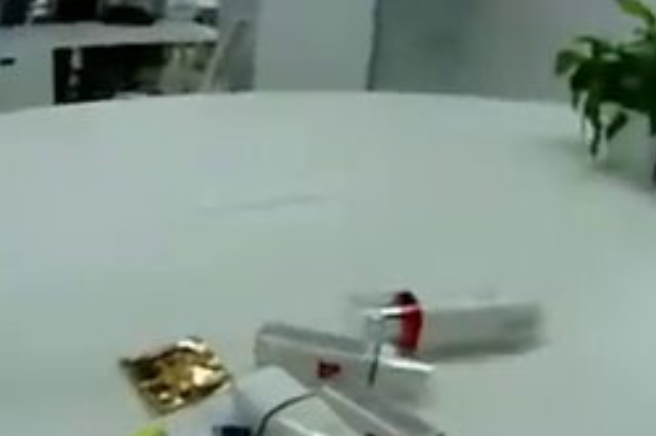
Operator: Pick up or down. In the frame, which way is the small gold packet at [177, 374] from the potted plant at [644, 93]?
a: up
b: down
Robot: b
Operator: Would you say the small gold packet at [177, 374] is farther from the viewer than the potted plant at [644, 93], or closer to the viewer?
a: closer
b: farther
Robot: a
Operator: Is the small gold packet at [177, 374] narrow enough to grasp if the fingers open to 5cm?
a: No
b: Yes
Robot: a
Operator: In the photo, is the potted plant at [644, 93] right or left of the small gold packet at [177, 374]?
a: left
b: right
Robot: b
